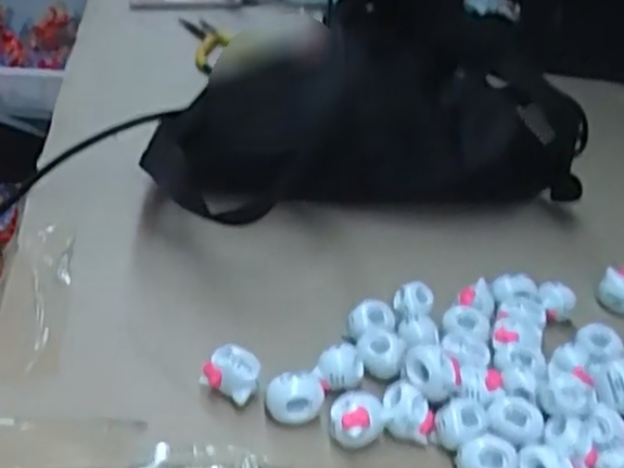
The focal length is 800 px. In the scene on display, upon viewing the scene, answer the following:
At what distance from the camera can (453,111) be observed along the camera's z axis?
21.25 inches

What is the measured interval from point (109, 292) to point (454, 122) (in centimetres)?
25.7

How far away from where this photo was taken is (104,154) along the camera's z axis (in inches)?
18.99

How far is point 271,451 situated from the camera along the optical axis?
1.131ft

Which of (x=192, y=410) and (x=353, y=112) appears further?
(x=353, y=112)

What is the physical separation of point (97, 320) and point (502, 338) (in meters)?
0.208

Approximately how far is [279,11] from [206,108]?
1.349 feet

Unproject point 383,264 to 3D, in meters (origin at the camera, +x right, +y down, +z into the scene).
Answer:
(0.044, 0.019, 0.491)

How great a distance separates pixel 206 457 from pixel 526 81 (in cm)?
34.1

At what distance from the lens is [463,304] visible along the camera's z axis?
42.9 centimetres

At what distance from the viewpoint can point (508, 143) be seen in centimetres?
54.1

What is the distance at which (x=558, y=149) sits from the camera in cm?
55.3

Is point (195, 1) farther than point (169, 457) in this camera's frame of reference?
Yes

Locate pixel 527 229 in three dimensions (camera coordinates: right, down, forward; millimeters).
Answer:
(149, -3, 555)

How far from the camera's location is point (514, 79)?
53.9cm

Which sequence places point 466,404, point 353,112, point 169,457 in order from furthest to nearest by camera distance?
point 353,112
point 466,404
point 169,457

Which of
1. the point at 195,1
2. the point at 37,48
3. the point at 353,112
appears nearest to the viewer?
the point at 353,112

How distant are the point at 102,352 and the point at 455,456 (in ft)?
0.565

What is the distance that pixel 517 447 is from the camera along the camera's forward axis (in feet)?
1.154

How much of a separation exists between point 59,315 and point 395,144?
235mm

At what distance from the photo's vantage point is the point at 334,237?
485mm

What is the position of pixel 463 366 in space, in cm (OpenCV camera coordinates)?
(7.3, 6.4, 38.9)
